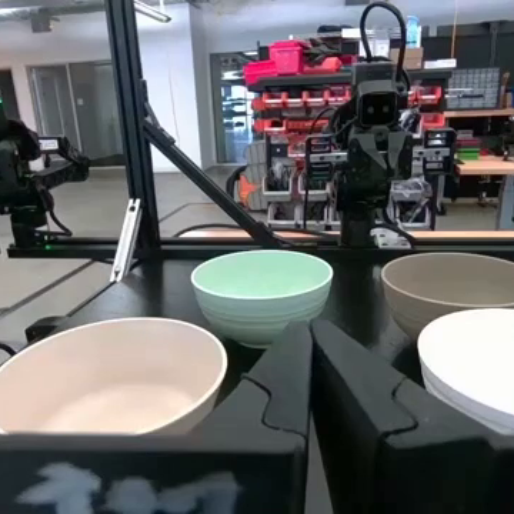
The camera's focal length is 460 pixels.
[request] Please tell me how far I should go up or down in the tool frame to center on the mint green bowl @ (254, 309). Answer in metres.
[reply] Move 0.143 meters down.
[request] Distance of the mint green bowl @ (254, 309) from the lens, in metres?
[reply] Estimated at 0.438 meters.
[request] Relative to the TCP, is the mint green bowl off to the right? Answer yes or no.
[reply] No
